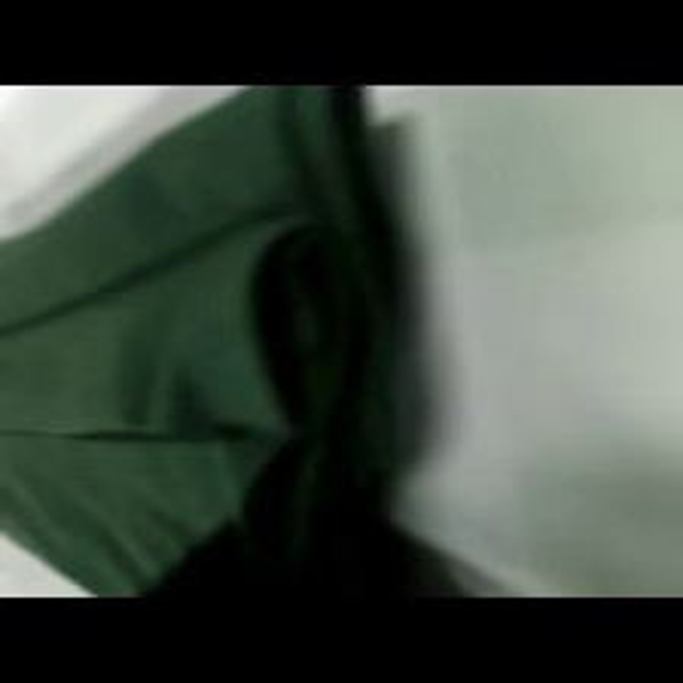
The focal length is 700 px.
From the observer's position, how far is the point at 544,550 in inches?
5.74

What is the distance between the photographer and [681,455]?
114 millimetres

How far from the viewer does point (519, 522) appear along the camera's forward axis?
0.482ft

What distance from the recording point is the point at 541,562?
148mm
